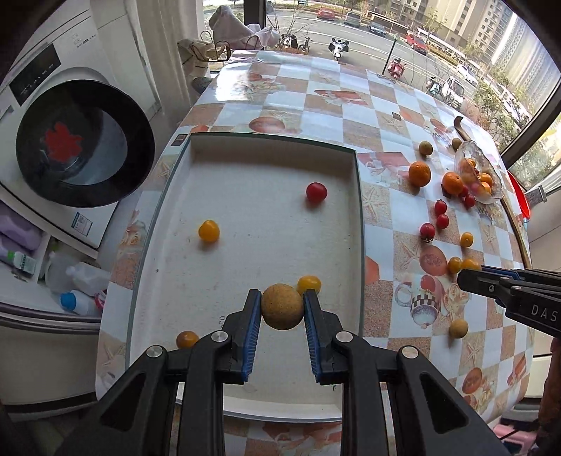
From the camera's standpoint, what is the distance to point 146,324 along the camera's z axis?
0.181m

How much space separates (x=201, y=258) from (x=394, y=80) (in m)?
0.583

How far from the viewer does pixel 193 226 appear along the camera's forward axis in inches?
8.96

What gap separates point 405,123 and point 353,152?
213mm

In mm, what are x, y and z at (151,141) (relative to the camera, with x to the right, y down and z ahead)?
(-348, -262, 457)

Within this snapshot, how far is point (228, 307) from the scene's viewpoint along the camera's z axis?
0.199 metres

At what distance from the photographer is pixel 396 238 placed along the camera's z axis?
0.242 metres

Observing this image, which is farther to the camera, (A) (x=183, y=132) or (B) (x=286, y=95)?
(B) (x=286, y=95)

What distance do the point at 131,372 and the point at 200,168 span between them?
0.840 feet

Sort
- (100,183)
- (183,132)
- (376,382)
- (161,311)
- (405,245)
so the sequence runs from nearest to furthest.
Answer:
(376,382)
(161,311)
(405,245)
(183,132)
(100,183)

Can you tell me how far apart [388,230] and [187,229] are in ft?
0.782

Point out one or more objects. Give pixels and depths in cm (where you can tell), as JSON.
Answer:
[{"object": "red cherry tomato", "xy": [316, 192], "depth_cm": 23.4}, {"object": "white tray", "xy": [245, 165], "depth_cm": 26.1}, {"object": "washing machine", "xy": [70, 140]}, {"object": "round brown longan", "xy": [282, 307], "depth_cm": 10.9}]

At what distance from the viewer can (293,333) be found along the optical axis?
0.639 ft

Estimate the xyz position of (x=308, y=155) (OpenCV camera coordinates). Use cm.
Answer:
(3.3, -10.7, 26.1)

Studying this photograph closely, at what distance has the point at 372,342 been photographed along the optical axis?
0.198 meters

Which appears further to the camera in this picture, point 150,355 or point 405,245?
point 405,245

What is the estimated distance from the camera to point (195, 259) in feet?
0.704

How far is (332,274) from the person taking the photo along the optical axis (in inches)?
8.62
